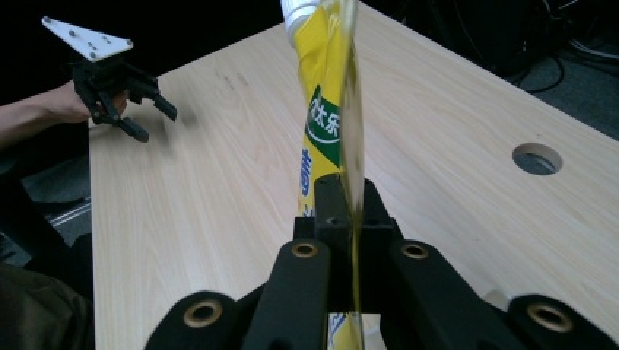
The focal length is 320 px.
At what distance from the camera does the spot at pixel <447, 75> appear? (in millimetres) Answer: 479
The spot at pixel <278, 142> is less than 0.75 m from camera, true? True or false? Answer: true
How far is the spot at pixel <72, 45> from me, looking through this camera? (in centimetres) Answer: 40.8
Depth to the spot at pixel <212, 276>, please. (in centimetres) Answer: 34.8
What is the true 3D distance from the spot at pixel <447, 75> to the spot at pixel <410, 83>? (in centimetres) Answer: 5.6
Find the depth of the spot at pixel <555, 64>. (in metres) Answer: 1.386
